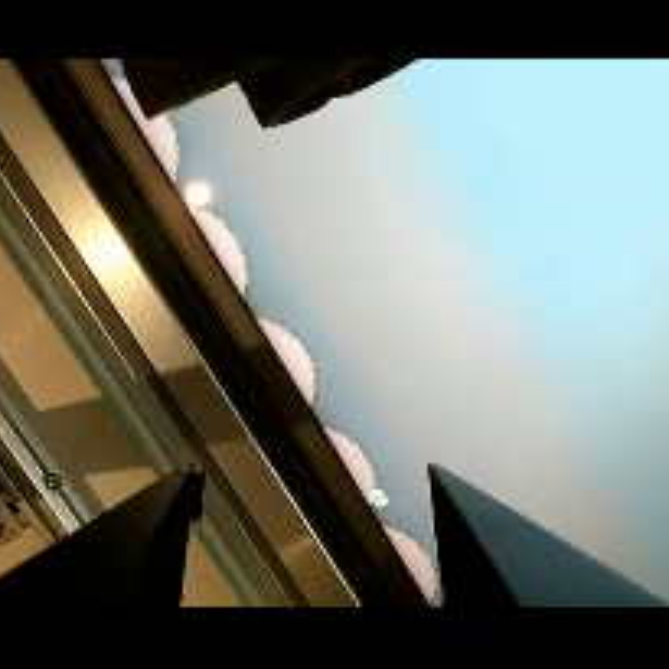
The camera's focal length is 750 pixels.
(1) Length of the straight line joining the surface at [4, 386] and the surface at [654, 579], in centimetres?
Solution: ~32.8 centimetres
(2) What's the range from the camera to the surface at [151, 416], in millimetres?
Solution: ~362 millimetres
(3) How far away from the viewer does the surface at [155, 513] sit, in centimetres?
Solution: ~13.3 centimetres
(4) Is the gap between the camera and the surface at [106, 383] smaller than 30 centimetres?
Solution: no
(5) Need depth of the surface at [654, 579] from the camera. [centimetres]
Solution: ~34.0 centimetres
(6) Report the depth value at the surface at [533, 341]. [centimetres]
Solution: ~31.3 centimetres
